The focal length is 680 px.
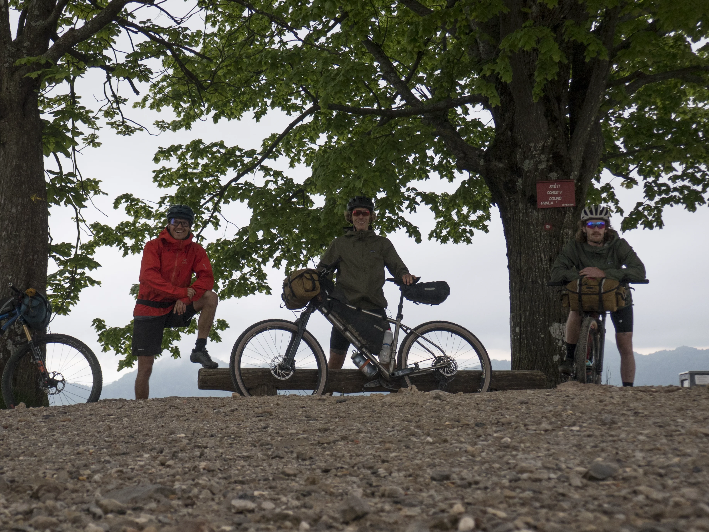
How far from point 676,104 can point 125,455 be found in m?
13.0

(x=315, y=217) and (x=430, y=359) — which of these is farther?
(x=315, y=217)

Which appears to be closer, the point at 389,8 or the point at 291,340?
the point at 291,340

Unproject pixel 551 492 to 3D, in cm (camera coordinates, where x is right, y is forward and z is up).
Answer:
(105, 370, -121)

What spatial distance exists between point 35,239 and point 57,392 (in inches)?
88.8

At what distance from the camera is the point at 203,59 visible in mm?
12910

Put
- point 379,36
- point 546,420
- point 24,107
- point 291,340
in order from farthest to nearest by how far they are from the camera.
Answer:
1. point 379,36
2. point 24,107
3. point 291,340
4. point 546,420

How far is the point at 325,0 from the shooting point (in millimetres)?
9702

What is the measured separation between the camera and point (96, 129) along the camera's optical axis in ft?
41.2

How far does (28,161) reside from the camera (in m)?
8.96

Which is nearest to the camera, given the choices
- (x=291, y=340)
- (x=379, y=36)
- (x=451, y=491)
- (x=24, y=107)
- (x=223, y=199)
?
(x=451, y=491)

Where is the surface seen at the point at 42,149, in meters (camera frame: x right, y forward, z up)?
(-4.33, 9.28, 1.61)

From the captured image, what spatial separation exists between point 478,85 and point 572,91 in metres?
2.17

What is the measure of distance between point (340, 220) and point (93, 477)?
894 cm

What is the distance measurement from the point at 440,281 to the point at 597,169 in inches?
209

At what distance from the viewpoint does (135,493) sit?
3.85 metres

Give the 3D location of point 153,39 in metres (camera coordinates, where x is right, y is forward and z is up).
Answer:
(-3.24, 10.87, 3.65)

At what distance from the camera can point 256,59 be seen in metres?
11.6

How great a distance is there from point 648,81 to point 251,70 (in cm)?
659

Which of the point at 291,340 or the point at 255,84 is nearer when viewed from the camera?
the point at 291,340

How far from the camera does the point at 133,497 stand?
3803 mm

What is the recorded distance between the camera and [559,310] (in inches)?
369

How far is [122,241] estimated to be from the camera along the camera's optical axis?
1373cm
